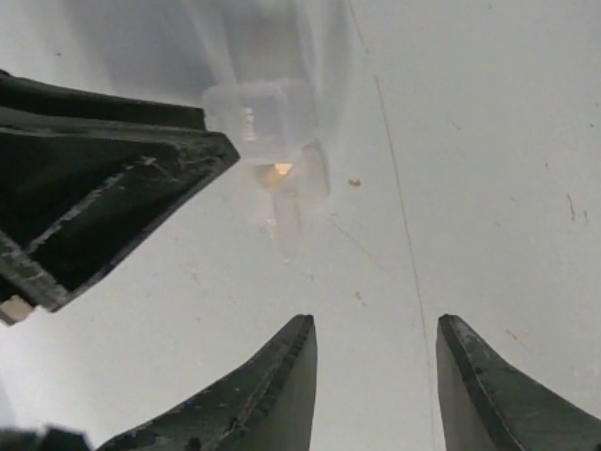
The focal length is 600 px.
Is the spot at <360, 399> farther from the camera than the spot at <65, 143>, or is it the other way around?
spot at <360, 399>
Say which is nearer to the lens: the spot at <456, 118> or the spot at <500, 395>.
spot at <500, 395>
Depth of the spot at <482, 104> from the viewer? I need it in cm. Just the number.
21.1
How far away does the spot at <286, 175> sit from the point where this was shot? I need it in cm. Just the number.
26.9
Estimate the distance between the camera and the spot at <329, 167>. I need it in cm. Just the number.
25.6
